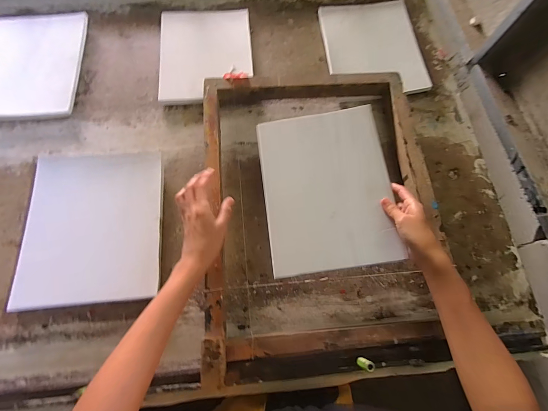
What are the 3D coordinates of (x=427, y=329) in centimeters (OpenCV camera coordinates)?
(22.5, 18.1, 41.5)

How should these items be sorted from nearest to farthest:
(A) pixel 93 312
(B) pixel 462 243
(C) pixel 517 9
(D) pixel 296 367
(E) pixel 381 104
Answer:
(D) pixel 296 367 < (A) pixel 93 312 < (B) pixel 462 243 < (E) pixel 381 104 < (C) pixel 517 9

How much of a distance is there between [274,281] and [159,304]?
19.8 centimetres

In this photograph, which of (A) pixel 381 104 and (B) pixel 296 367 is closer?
(B) pixel 296 367

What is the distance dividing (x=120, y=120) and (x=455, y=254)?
702 mm

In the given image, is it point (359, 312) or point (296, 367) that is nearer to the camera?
point (296, 367)

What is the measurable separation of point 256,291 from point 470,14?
1.18m

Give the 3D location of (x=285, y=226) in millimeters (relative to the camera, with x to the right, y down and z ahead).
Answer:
(20, 34, 468)

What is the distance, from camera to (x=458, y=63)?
0.97 m

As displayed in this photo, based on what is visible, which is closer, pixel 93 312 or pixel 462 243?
pixel 93 312

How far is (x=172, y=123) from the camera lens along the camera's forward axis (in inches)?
23.19

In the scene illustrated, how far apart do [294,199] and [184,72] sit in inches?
15.12

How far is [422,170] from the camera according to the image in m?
0.51

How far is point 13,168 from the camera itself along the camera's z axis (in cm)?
54.4

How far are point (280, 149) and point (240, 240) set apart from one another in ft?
0.58

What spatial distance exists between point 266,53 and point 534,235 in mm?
871

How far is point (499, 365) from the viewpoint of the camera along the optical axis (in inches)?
13.02

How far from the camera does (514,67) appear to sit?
2.754 feet

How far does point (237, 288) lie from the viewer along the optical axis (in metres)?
0.48

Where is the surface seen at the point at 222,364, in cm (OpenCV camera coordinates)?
(-7.0, 21.7, 38.7)

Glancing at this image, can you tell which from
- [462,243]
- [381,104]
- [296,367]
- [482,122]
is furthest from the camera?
[482,122]

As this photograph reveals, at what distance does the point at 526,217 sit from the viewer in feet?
2.65

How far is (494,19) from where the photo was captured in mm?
916
